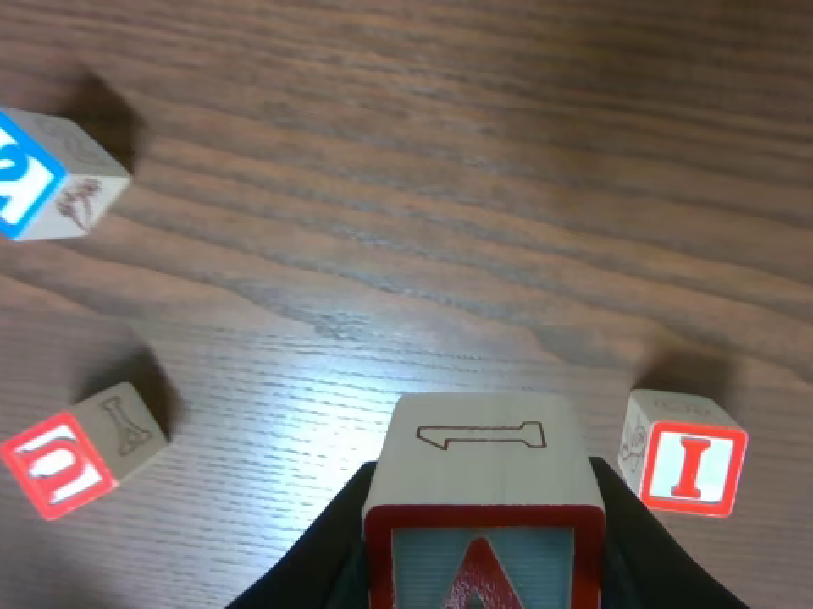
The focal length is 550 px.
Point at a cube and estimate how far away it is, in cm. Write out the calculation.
Pixel: (71, 457)
Edges: (64, 412), (106, 493)
Size in pixels = sqrt((106 - 64)**2 + (493 - 412)**2) = 91 px
Actual size ~ 3.0 cm
Depth = focal length * actual size / size in pixels = 550 * 3.0 / 91 = 18.1 cm
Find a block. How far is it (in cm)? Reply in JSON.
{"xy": [27, 168], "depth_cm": 16.2}
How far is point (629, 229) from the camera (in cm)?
18.8
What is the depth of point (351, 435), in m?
0.205
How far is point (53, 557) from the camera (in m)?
0.220
